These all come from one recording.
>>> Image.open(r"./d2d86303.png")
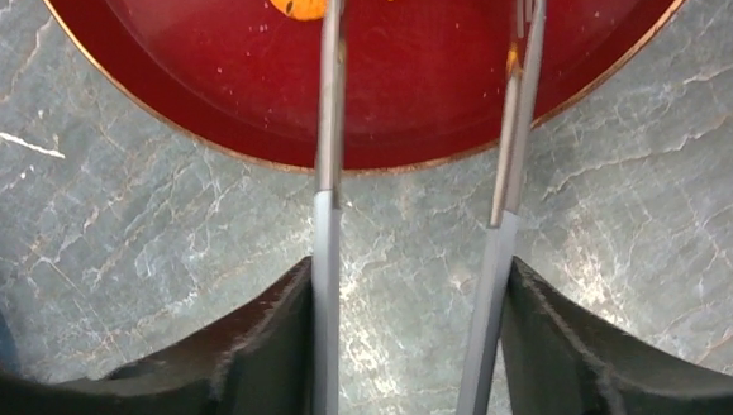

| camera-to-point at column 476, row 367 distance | 12.9 cm |
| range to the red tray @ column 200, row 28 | 24.9 cm |
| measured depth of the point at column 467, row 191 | 23.3 cm |
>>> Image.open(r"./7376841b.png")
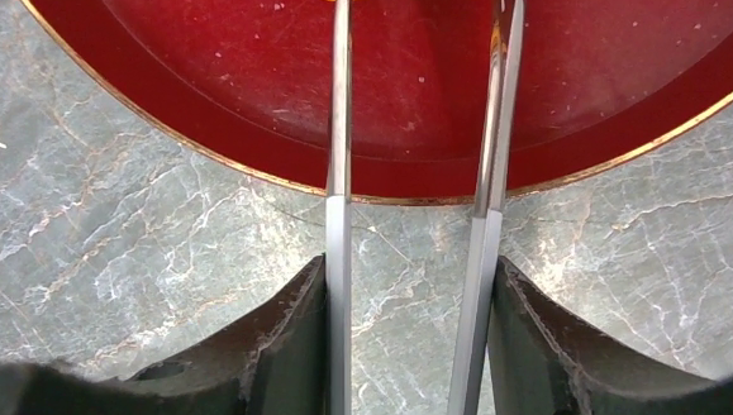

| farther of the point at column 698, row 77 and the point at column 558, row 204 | The point at column 558, row 204 |
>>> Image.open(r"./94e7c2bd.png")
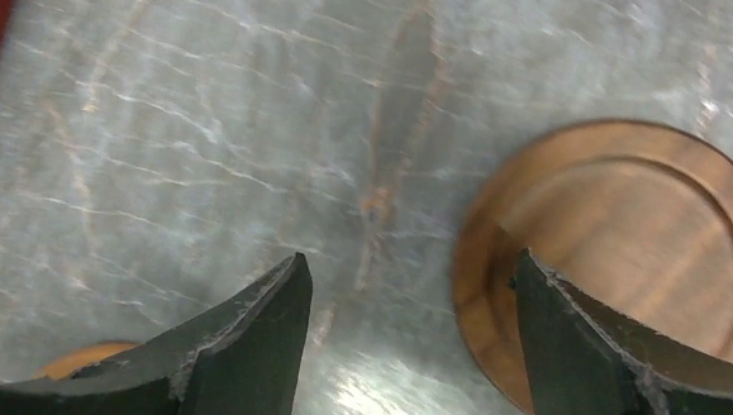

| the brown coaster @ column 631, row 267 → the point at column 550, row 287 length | 4.8 cm |
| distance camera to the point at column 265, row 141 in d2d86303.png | 23.8 cm |
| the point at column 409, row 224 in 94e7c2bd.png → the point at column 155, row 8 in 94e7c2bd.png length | 10.6 cm |
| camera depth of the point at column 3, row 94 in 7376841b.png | 22.3 cm |
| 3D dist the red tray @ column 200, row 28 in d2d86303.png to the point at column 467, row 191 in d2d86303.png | 13.8 cm |
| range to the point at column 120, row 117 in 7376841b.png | 21.6 cm |
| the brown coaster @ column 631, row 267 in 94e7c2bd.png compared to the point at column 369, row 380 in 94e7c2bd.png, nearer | The brown coaster @ column 631, row 267 in 94e7c2bd.png |
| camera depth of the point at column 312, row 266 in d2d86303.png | 13.3 cm |
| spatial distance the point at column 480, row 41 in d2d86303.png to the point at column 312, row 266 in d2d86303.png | 13.0 cm |
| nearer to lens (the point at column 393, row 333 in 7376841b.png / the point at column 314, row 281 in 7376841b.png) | The point at column 314, row 281 in 7376841b.png |
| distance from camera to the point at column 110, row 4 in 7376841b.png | 20.1 cm |
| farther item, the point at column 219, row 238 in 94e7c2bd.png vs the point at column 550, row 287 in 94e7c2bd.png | The point at column 219, row 238 in 94e7c2bd.png |
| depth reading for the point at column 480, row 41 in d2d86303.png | 21.6 cm |
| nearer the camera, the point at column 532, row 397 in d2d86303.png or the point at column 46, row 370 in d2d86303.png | The point at column 532, row 397 in d2d86303.png |
